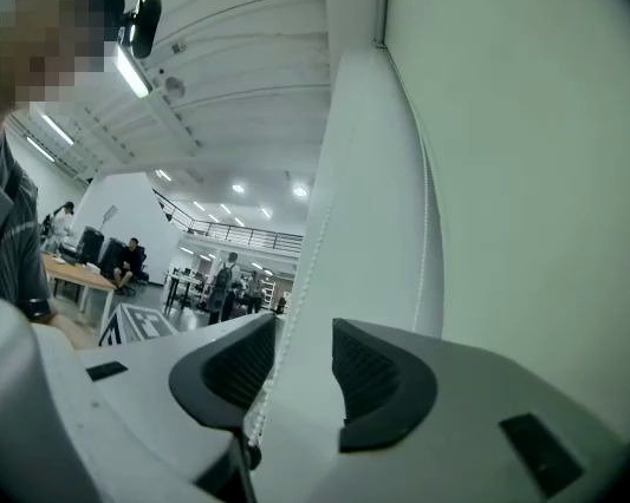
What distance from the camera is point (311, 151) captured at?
162.1cm

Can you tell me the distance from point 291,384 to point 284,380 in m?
0.011

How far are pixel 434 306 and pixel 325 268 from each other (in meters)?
0.171

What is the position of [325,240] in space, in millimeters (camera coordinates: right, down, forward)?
(17, -18, 282)

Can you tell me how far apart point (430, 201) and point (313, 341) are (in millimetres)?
296

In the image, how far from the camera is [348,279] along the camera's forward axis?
26.3 centimetres

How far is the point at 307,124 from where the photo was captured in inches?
53.48

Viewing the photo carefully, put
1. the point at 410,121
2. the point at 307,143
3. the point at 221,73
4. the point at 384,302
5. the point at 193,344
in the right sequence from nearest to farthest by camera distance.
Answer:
the point at 193,344, the point at 384,302, the point at 410,121, the point at 221,73, the point at 307,143

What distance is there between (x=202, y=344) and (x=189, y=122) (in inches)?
92.69

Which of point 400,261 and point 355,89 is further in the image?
point 355,89

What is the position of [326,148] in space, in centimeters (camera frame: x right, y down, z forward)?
(2.7, -21.6, 33.6)

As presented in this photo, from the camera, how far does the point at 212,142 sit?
5.488ft

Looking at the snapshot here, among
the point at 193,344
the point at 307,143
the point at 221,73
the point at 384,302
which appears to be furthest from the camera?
the point at 307,143

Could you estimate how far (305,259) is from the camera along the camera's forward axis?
0.277 m

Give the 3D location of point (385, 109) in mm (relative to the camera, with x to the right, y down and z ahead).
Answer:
(188, -357, 355)

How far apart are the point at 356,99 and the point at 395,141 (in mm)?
192

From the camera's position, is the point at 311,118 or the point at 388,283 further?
the point at 311,118

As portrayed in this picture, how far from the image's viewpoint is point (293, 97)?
110.9cm

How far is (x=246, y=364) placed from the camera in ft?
0.256

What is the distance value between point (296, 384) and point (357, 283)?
172 millimetres

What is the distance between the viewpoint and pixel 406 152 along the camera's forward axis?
311 mm

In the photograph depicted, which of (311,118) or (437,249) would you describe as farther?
(311,118)

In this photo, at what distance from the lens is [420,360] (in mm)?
63
